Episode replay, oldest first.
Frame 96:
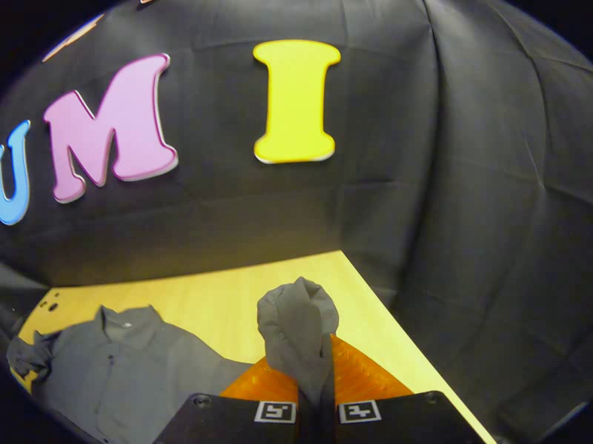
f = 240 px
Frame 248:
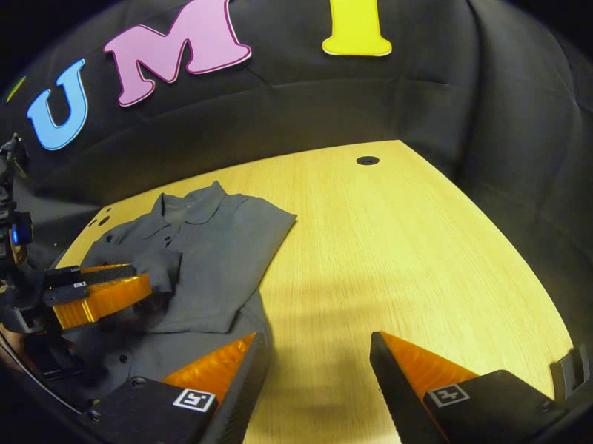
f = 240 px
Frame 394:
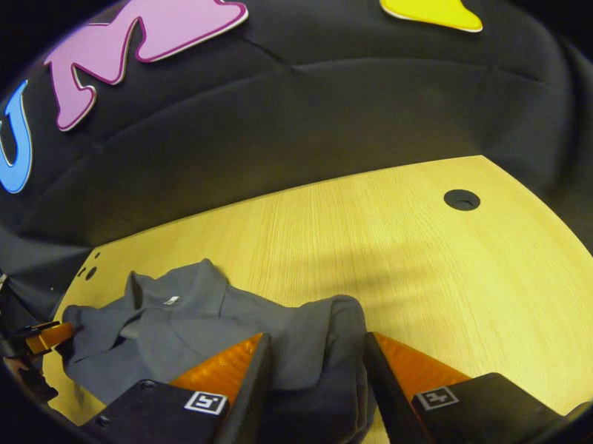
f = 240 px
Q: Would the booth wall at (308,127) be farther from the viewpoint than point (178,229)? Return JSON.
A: {"answer": false}
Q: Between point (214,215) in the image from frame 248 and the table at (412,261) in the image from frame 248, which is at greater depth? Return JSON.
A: {"answer": "point (214,215) in the image from frame 248"}
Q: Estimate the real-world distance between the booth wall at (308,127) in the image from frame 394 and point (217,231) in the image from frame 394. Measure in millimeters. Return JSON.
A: {"answer_mm": 234}
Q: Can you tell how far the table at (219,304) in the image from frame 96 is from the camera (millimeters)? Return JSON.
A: {"answer_mm": 447}
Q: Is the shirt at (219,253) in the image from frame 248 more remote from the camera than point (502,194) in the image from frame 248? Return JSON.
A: {"answer": false}
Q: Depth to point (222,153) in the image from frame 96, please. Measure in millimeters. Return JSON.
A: {"answer_mm": 431}
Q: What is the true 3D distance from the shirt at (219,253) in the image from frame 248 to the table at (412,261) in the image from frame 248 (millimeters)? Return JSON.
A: {"answer_mm": 260}
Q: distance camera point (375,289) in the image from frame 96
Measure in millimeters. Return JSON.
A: {"answer_mm": 644}
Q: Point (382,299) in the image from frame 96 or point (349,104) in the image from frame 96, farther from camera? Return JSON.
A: {"answer": "point (382,299) in the image from frame 96"}
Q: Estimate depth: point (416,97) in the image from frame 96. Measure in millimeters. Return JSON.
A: {"answer_mm": 424}
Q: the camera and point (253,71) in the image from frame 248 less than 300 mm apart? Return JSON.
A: {"answer": false}
